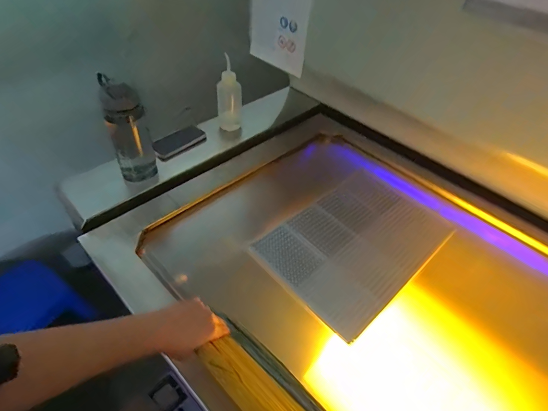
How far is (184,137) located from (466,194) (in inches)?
33.70

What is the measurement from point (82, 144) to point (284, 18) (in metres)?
0.730

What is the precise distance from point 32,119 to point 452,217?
1.239 meters

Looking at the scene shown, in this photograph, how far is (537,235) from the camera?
0.943 metres

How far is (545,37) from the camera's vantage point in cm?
59.1

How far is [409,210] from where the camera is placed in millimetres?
1069

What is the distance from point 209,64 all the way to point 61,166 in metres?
0.667

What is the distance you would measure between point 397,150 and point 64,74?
959 mm

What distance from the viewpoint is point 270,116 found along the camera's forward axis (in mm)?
1231

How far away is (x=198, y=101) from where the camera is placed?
1.444 m

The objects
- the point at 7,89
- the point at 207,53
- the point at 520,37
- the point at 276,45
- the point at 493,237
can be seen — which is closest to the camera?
the point at 520,37

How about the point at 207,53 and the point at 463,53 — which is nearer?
the point at 463,53

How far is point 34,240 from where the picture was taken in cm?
128.6

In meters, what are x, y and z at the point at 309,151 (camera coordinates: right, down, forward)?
(0.112, -0.171, 1.045)

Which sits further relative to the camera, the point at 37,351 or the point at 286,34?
the point at 286,34

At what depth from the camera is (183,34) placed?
1157mm

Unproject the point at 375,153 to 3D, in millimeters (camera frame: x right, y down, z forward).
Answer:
(325, -164, 1049)

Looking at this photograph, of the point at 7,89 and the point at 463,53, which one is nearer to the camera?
the point at 463,53

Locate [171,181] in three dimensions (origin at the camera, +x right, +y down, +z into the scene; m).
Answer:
(-0.262, -0.062, 0.837)

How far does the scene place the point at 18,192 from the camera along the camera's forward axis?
103.8 centimetres

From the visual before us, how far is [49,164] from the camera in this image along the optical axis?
1.033 m

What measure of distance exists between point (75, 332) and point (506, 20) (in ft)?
2.766

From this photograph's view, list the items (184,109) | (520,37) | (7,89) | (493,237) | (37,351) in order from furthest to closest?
1. (184,109)
2. (493,237)
3. (7,89)
4. (520,37)
5. (37,351)
